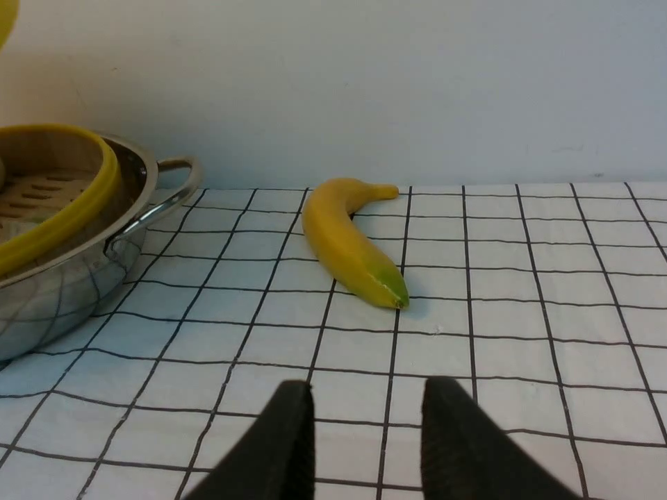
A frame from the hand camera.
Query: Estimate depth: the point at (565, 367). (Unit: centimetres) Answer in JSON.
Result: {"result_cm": 36.9}
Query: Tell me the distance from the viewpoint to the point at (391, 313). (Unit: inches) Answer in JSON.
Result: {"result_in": 16.5}
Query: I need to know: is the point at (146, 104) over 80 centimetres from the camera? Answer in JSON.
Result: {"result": false}
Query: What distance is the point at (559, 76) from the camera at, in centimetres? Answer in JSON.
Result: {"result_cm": 52.6}
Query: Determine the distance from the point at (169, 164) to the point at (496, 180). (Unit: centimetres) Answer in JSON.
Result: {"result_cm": 29.0}
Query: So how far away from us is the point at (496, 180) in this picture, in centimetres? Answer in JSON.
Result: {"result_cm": 57.9}
